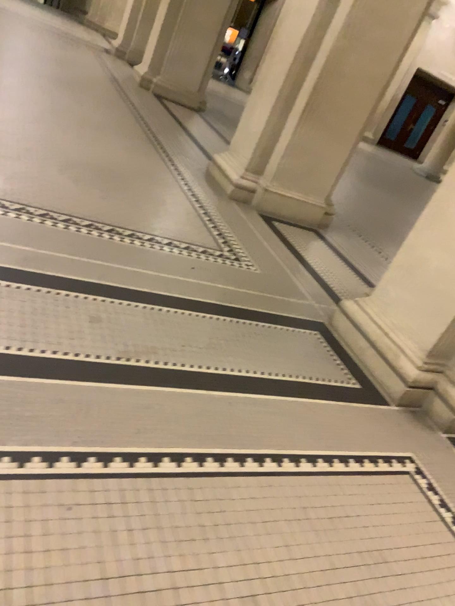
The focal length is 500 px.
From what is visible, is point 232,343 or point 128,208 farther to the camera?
point 128,208

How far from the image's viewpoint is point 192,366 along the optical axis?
2168 mm

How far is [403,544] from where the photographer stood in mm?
1758

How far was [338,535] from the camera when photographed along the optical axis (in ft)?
5.50

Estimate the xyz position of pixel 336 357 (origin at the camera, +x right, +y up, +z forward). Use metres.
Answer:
(0.61, -0.34, 2.79)

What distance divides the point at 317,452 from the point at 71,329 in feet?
3.61

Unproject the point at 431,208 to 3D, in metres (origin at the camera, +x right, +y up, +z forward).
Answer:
(1.05, 0.45, 2.59)

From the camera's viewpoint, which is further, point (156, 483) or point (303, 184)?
point (303, 184)

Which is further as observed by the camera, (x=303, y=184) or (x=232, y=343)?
(x=303, y=184)

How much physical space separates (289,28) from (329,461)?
12.0 ft

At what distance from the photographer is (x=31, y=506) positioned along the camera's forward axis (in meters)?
1.34

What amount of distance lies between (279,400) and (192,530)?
2.82 feet

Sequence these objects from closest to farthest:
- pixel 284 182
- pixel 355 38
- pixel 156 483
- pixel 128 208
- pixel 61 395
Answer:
pixel 156 483, pixel 61 395, pixel 128 208, pixel 355 38, pixel 284 182

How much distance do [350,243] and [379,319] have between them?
89.8 inches

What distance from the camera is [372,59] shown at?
4.26m

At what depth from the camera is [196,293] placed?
9.08ft

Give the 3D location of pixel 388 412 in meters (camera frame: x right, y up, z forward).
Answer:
(0.80, -0.57, 2.50)

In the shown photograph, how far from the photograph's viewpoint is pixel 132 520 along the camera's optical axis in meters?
1.41

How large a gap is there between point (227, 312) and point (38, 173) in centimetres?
165

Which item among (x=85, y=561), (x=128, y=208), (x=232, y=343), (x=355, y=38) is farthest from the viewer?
(x=355, y=38)

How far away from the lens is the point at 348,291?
12.5 feet

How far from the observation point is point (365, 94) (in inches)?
176

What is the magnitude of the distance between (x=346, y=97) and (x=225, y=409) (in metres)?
3.35
